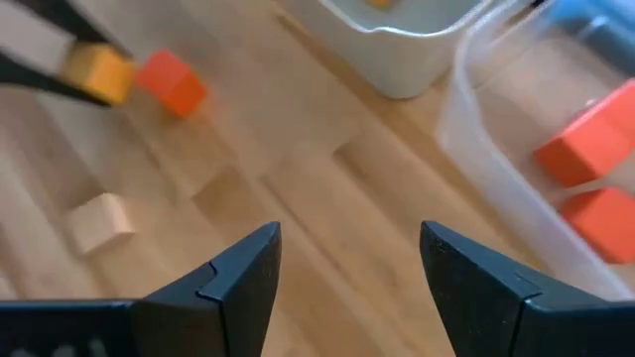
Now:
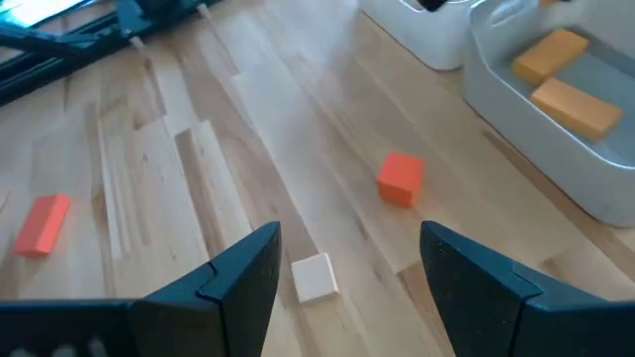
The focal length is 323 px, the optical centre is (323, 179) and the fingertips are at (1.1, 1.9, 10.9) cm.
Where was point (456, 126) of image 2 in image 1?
[247, 14]
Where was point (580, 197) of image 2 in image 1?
[367, 76]
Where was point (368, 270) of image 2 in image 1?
[162, 200]
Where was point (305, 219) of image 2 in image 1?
[84, 157]
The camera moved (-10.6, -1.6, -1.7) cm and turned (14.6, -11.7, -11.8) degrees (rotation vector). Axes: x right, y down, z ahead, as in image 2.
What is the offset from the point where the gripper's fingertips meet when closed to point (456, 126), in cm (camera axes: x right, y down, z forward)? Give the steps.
Same point in image 1: (247, 14)
Lens distortion: small
Corrected for the turn = (247, 14) rotated by (-14.6, 11.7, 11.8) degrees = (341, 105)
Parallax in x = 341 - 456 = -115 px
Pixels from centre = 341 - 323 = 18 px
Depth = (focal length * move right - pixels from centre * move ahead) / parallax = (323 * (-10.6) - 18 * (-1.7)) / (-115) = (-3423.8 - (-30.6)) / (-115) = -3393.2 / (-115) = 29.5 cm
Right of the camera = (x - centre x) * depth / focal length = (456 - 323) * 29.5 / 323 = 12.1 cm
Down from the camera = (y - centre y) * depth / focal length = (126 - 179) * 29.5 / 323 = -4.8 cm
Offset = (right, down, depth) - fingertips = (12.1, -4.8, 29.5) - (1.1, 1.9, 10.9) = (11.0, -6.7, 18.6) cm
Between the fingers? no
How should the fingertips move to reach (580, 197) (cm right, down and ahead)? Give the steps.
Same point in image 1: (367, 76)
Lens distortion: small
Corrected for the turn = (367, 76) rotated by (-14.6, 11.7, 11.8) degrees = (446, 176)
Parallax in x = 446 - 580 = -134 px
Pixels from centre = 446 - 323 = 123 px
Depth = (focal length * move right - pixels from centre * move ahead) / parallax = (323 * (-10.6) - 123 * (-1.7)) / (-134) = (-3423.8 - (-209.1)) / (-134) = -3214.7 / (-134) = 24.0 cm
Right of the camera ≈ 19.3 cm
Down from the camera ≈ 1.4 cm
Offset = (right, down, depth) - fingertips = (19.3, 1.4, 24.0) - (1.1, 1.9, 10.9) = (18.2, -0.5, 13.1) cm
Between the fingers? no
